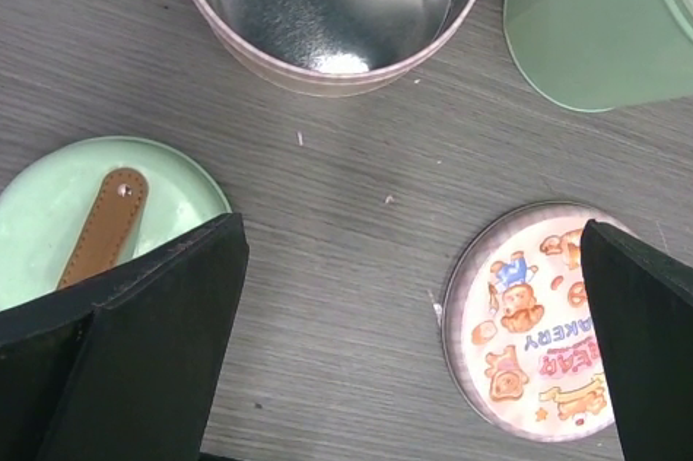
Q: When the wrist drifts left in the image from above the mint-green lid near <35, 221>, is it going toward or away from the cartoon-printed lid near <518, 333>?
A: away from
Q: If the cartoon-printed lid near <518, 333> were moved slightly leftward in the frame, would it get farther from the mint-green lid near <35, 221> in the image?
A: no
Q: If you swept your eyes down from the top edge of the picture, which of the mint-green lid near <35, 221> or the cartoon-printed lid near <518, 333> would you come to first?
A: the mint-green lid
